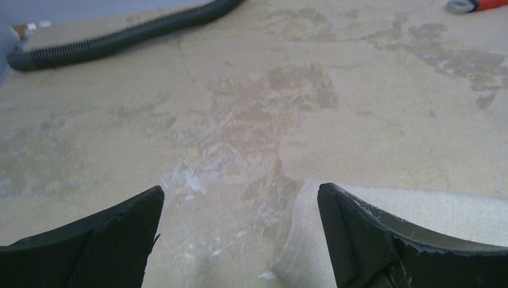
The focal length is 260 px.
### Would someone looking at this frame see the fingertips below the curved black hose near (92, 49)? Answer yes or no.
yes

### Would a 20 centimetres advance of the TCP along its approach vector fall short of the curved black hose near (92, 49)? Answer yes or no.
yes

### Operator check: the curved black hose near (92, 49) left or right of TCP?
left

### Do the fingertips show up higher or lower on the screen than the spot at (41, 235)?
higher

